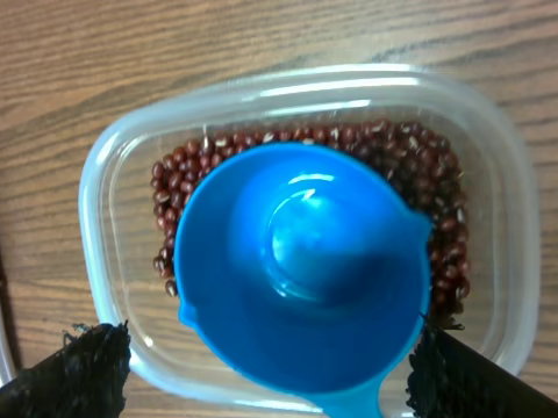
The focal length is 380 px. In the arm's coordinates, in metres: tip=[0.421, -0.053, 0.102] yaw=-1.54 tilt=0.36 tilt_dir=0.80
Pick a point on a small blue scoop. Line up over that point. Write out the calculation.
Small blue scoop: pixel (303, 261)
Where the gripper would land: (317, 262)
Error right in the image ≈ -0.006 m
Error up in the image ≈ -0.001 m
Image right, in the arm's axes = (cos(yaw), sin(yaw)) = (cos(-1.54), sin(-1.54)) = (0.031, -1.000)
Image up, in the arm's axes = (-sin(yaw), cos(yaw)) = (1.000, 0.031)
Move = error right · image right + error up · image up = -0.006 · (0.031, -1.000) + (-0.001) · (1.000, 0.031) = (-0.001, 0.006) m
New position = tip + move = (0.421, -0.053) + (-0.001, 0.006) = (0.420, -0.047) m
Length of the move = √((-0.001)² + 0.006²) = 0.006 m
Lined up to begin with (within 0.02 m)? 0.006 < 0.02, so yes
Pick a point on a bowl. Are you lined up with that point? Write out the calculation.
Bowl: pixel (500, 331)
Where the gripper would land: (317, 262)
Error right in the image ≈ 0.062 m
Error up in the image ≈ -0.008 m
Image right, in the arm's axes = (cos(yaw), sin(yaw)) = (cos(-1.54), sin(-1.54)) = (0.031, -1.000)
Image up, in the arm's axes = (-sin(yaw), cos(yaw)) = (1.000, 0.031)
Move = error right · image right + error up · image up = 0.062 · (0.031, -1.000) + (-0.008) · (1.000, 0.031) = (-0.006, -0.062) m
New position = tip + move = (0.421, -0.053) + (-0.006, -0.062) = (0.415, -0.115) m
Length of the move = √((-0.006)² + (-0.062)²) = 0.062 m
Lined up (within 0.02 m)? 0.062 ≥ 0.02, so no
